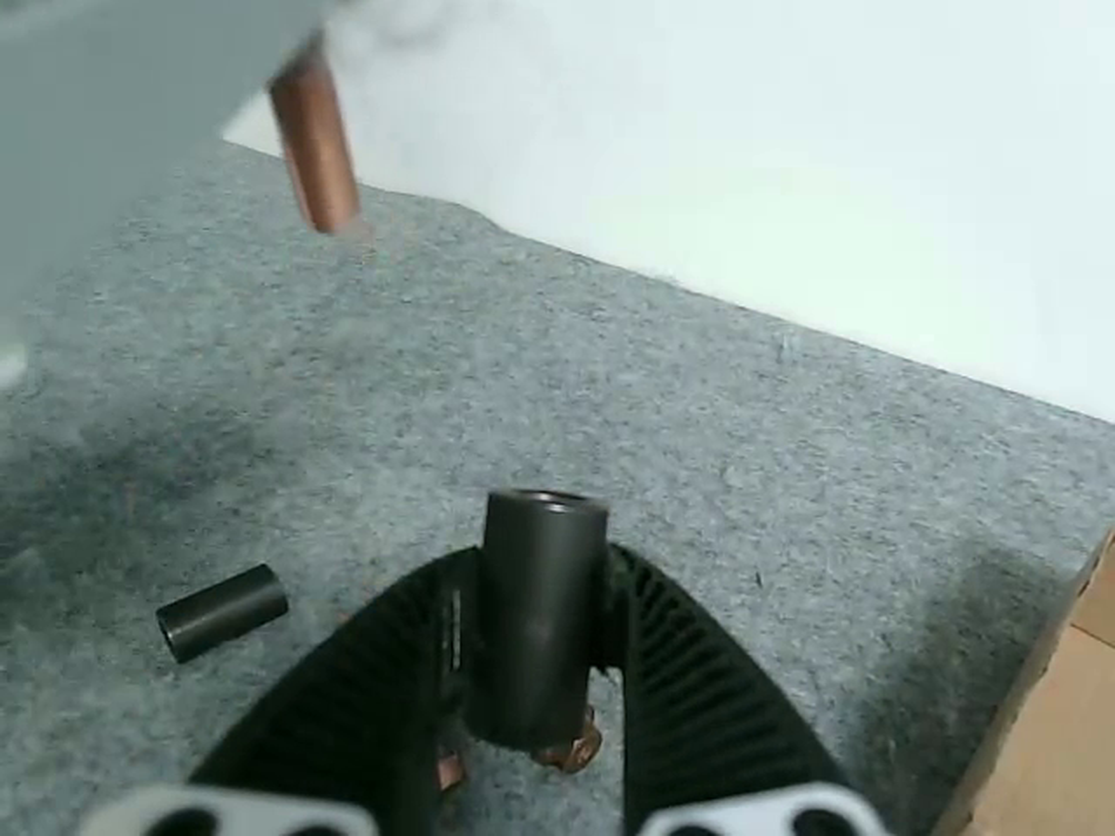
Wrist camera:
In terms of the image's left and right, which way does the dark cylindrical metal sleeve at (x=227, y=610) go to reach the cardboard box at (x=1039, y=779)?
Right.

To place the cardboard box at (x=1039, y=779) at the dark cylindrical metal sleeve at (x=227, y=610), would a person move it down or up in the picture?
Up.

